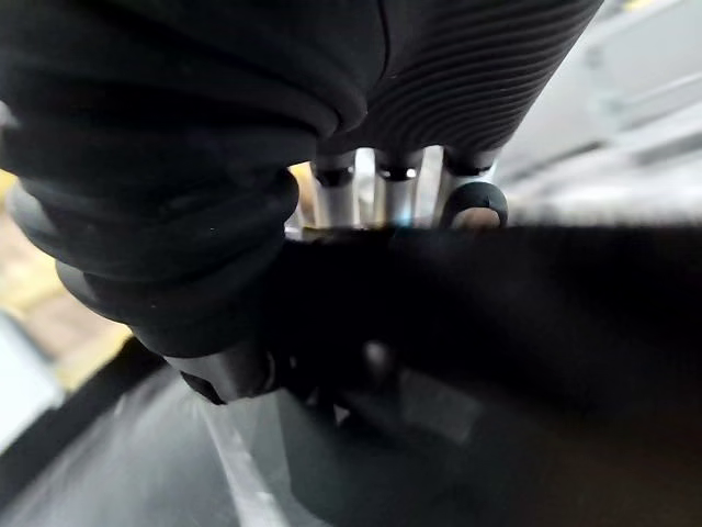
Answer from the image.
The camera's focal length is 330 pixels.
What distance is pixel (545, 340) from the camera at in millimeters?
69 millimetres.

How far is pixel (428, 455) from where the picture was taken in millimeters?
75 millimetres.

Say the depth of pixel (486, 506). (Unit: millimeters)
64 millimetres.

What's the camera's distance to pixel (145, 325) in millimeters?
74 millimetres.

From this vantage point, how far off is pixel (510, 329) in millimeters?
74 millimetres.

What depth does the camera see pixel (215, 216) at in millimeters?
67 millimetres.

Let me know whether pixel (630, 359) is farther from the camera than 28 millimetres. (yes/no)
Yes.

